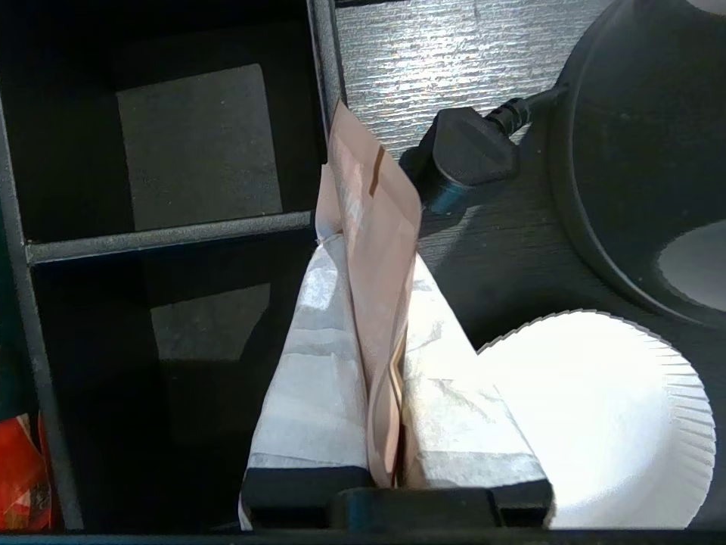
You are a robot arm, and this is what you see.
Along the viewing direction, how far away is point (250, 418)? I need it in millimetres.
194 millimetres from the camera.
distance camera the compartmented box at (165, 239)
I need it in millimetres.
Depth: 123 millimetres.
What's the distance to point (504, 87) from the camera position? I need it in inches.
Estimated at 7.9 inches.
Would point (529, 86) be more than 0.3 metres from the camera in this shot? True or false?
False.
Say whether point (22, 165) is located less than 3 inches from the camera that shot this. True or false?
False.
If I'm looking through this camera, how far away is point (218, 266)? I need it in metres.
0.186 metres from the camera.
